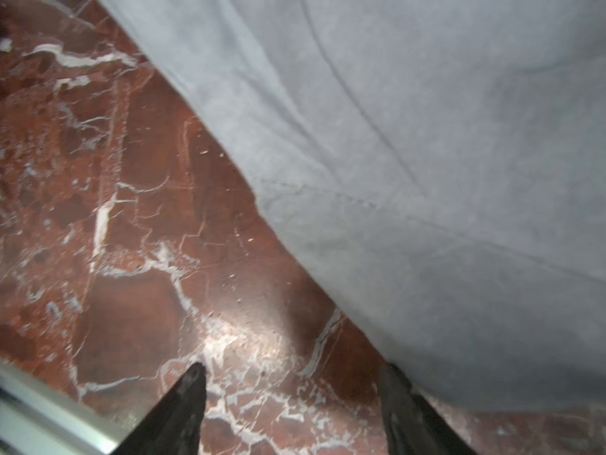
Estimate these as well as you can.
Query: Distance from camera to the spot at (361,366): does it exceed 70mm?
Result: Yes.
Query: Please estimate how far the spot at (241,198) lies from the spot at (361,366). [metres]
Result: 0.111m.
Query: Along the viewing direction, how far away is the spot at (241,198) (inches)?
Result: 6.2in.
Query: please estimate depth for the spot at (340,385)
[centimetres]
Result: 13.5cm.
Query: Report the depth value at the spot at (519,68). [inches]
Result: 4.7in.
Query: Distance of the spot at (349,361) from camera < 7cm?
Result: No.
